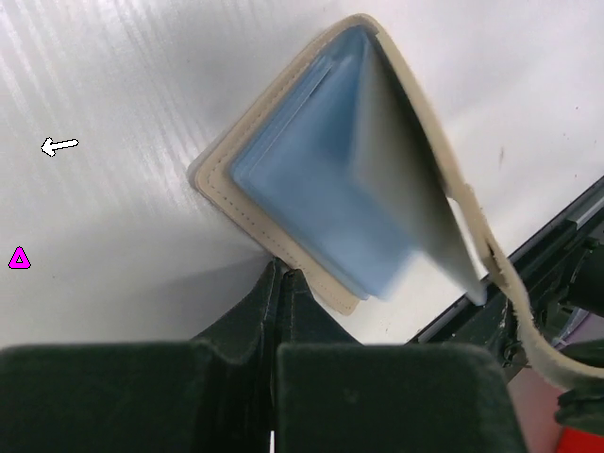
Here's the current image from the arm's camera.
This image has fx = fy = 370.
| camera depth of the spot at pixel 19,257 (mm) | 100 |
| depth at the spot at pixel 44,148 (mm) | 96 |
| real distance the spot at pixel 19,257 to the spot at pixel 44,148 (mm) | 31 |
